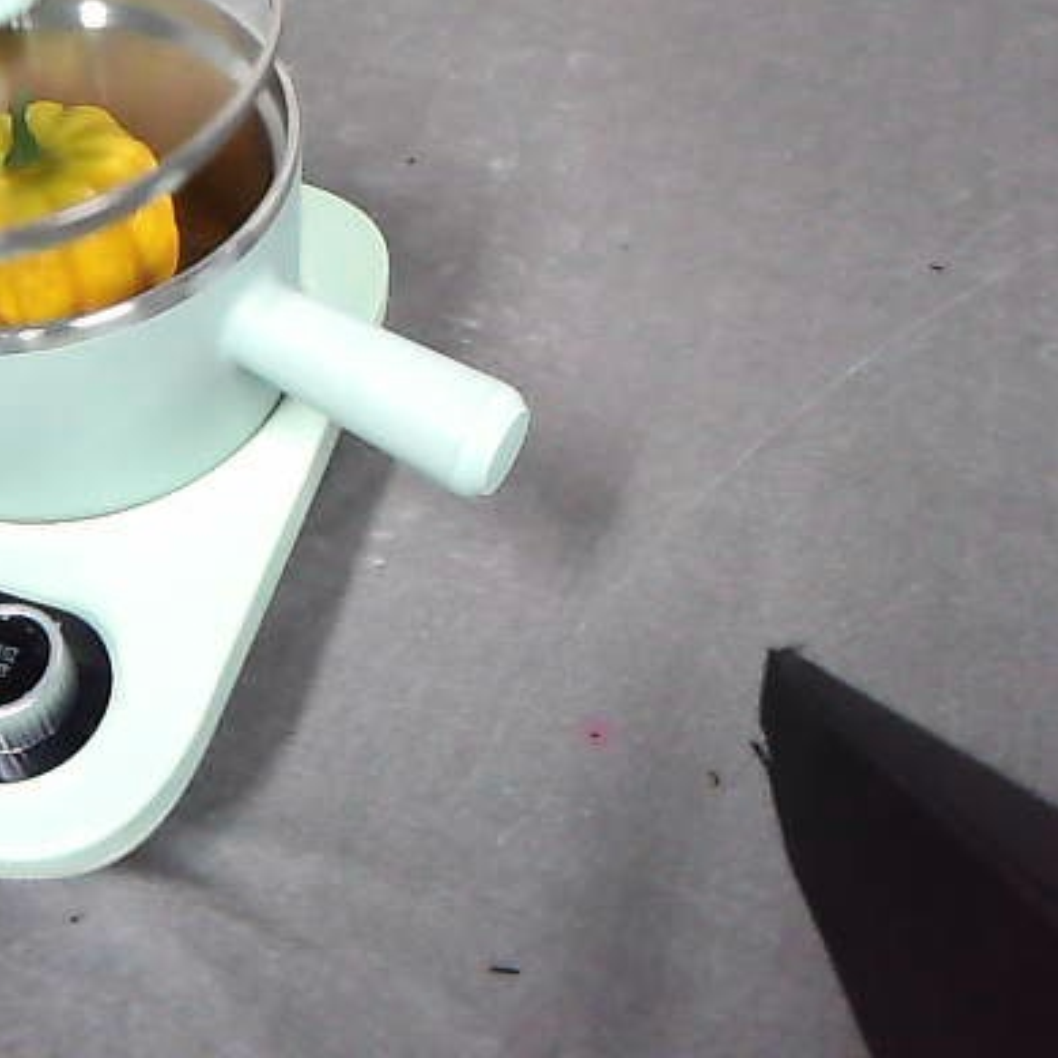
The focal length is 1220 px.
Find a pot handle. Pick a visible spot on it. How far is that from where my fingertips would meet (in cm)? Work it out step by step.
Where the fingertips would meet: pixel (376, 695), depth ≈ 12.3 cm
Pot handle: pixel (450, 420), depth ≈ 30.8 cm
Ahead = object depth - fingertip depth = 30.8 - 12.3 = 18.5 cm
Right of the fingertips ≈ 2.0 cm
Down from the fingertips ≈ -2.5 cm
Distance = √(ahead² + right² + down²) = √(18.5² + 2.0² + (-2.5)²) = 18.8 cm
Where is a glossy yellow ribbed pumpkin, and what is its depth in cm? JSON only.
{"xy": [33, 159], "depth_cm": 38.3}
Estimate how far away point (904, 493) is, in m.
0.443
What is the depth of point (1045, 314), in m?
0.498
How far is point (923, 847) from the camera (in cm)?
9.1
